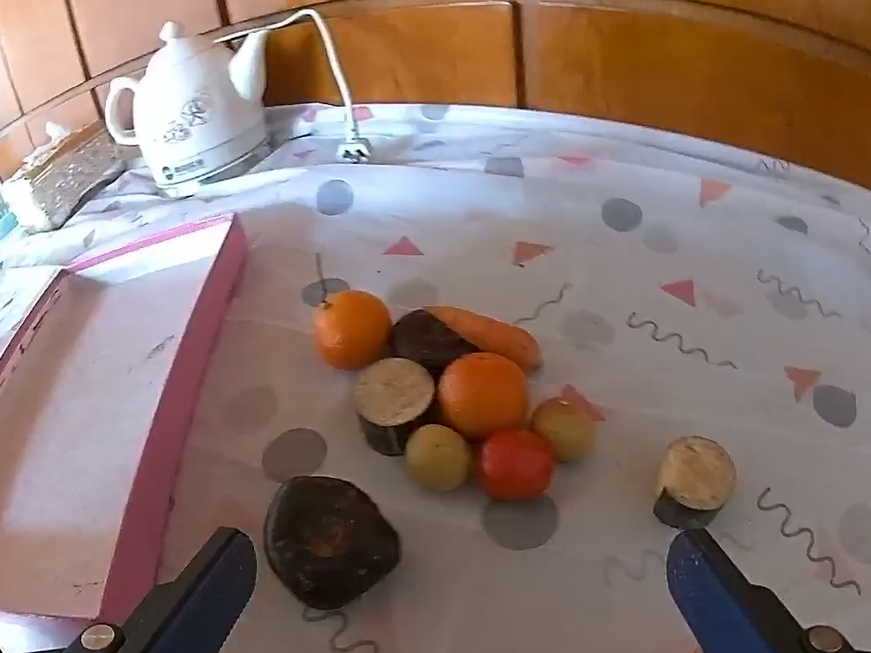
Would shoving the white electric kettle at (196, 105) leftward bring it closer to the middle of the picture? No.
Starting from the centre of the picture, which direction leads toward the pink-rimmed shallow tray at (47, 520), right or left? Left.
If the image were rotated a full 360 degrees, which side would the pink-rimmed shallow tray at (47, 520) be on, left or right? Left.
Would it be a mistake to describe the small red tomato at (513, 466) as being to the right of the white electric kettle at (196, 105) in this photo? No.
